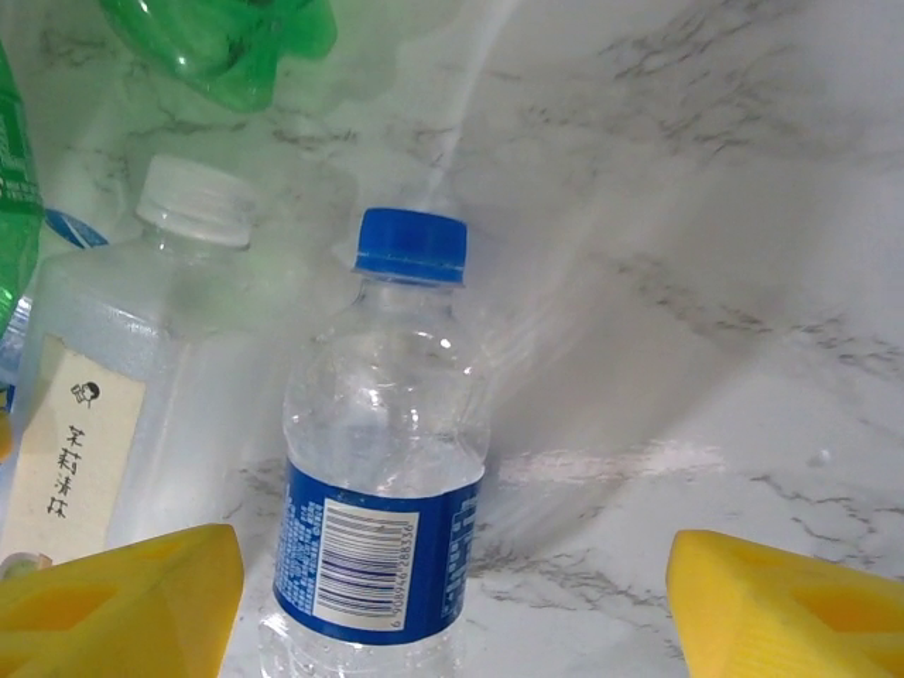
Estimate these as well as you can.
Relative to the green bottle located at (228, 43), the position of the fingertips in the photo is lower.
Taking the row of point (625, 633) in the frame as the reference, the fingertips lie above it.
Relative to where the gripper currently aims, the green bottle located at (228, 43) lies 0.058 m left and 0.083 m up.
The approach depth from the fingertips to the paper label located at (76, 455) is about 0.055 m.
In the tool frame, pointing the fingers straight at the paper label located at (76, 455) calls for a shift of 0.105 m left and 0.020 m down.
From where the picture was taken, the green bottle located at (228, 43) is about 0.139 m away.
